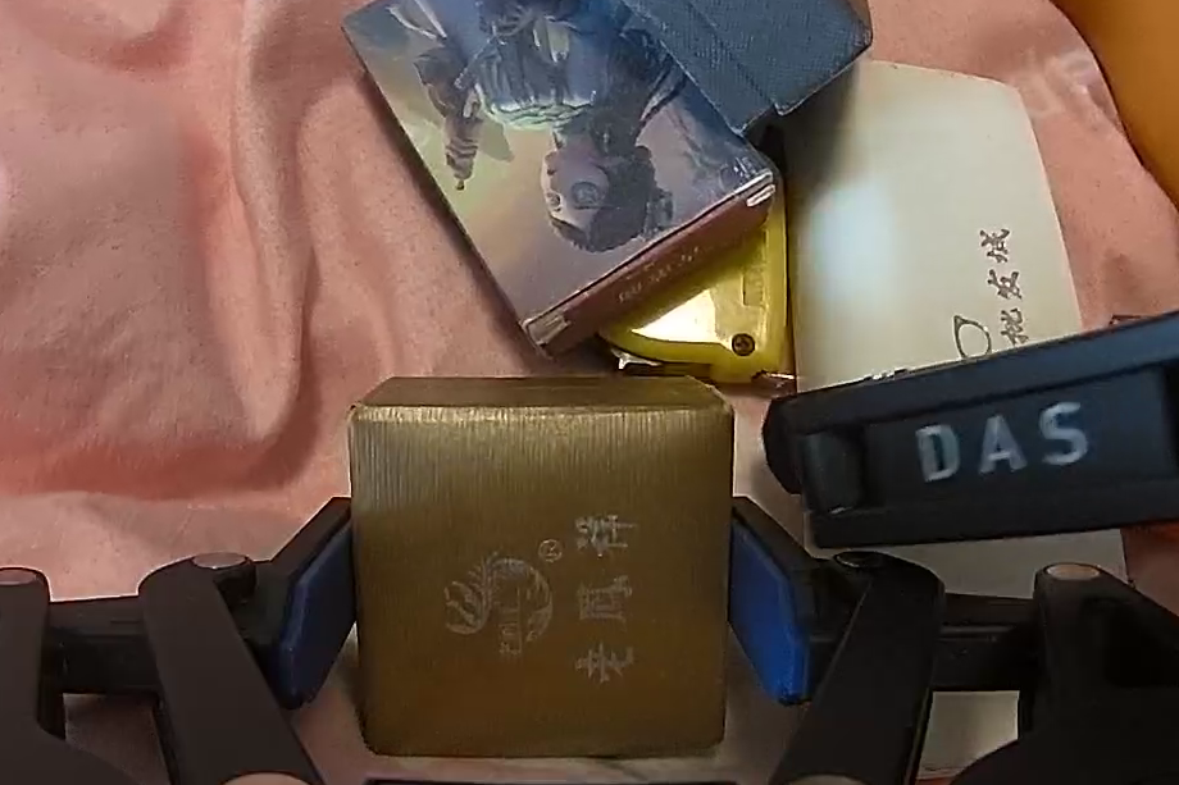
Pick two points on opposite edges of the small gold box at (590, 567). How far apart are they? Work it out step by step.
Real size ~ 5.0 cm
Edges: (353, 567), (731, 567)
Size in the image = 731 - 353 = 378 px
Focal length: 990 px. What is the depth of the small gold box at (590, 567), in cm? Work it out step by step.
Distance from the camera = focal length * real size / size in the image = 990 * 5.0 / 378 = 13.1 cm
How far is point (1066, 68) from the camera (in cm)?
23.7
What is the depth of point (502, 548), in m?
0.126
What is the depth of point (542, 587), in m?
0.126
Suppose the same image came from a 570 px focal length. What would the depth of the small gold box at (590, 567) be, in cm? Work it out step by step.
Distance from the camera = focal length * real size / size in the image = 570 * 5.0 / 378 = 7.5 cm
